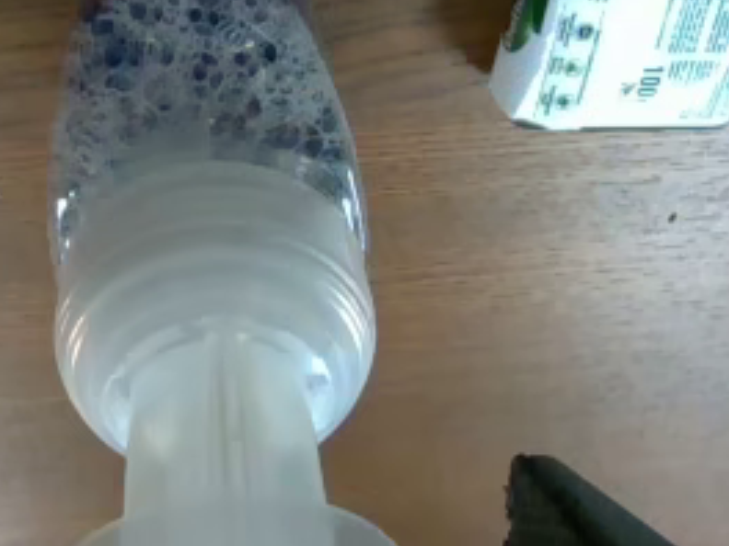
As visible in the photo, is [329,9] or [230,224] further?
[329,9]

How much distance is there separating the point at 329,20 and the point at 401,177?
2.08 inches

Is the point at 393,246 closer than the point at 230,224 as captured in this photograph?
No

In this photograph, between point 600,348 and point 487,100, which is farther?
point 600,348

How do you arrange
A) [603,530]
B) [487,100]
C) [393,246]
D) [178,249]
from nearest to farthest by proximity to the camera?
[603,530] < [178,249] < [487,100] < [393,246]

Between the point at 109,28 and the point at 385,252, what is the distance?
163mm

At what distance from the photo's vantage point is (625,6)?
20.0 centimetres

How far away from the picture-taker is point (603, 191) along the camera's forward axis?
270 mm

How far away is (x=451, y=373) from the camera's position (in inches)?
12.11

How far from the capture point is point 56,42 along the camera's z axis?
0.211m

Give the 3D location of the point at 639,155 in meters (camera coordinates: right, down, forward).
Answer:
(0.077, -0.034, 0.264)

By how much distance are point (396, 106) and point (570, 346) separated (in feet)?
0.370

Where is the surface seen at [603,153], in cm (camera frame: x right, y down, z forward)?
(6.6, -3.4, 26.1)

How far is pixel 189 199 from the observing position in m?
0.108

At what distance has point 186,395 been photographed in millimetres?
97

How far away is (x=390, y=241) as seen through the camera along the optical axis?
26.8 cm

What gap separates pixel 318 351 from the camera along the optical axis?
0.109 metres

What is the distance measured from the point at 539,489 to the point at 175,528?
3.4 cm

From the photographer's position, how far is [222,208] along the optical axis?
4.27 inches

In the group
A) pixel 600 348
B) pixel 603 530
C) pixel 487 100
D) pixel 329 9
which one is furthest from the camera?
pixel 600 348

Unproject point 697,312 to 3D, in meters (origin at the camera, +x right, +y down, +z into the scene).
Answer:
(0.106, 0.012, 0.308)

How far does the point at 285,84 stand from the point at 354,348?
3.6 cm

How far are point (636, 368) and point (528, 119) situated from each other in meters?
0.133
